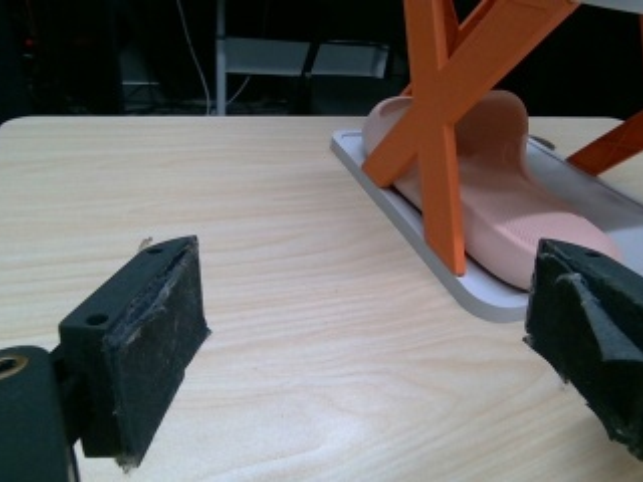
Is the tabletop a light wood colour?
Yes, it has a pale wood-grain finish.
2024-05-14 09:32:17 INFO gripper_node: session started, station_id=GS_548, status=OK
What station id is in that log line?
GS_548
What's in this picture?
A wrist-camera view of a gripper's two dark jaws over a light wood-grain table, with a pink shoe sitting on a grey rack with orange supports.
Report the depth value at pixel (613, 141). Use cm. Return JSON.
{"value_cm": 39.4}
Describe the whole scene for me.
Two worn black gripper jaws reach in from the left and right over a pale wood-grain table. On the right, a pink clog-like shoe sits on the grey base of a rack with orange crossed supports. The background is dark, with a pale frame and a thin cable visible.
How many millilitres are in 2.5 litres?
2500 ml
